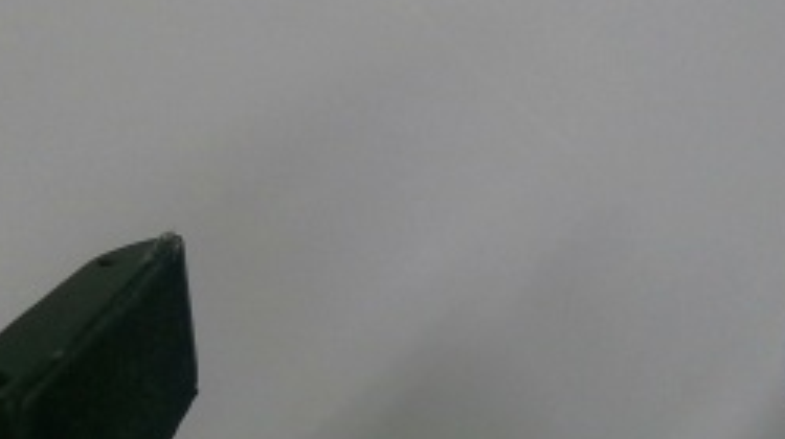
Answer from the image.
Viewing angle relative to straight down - 31 degrees
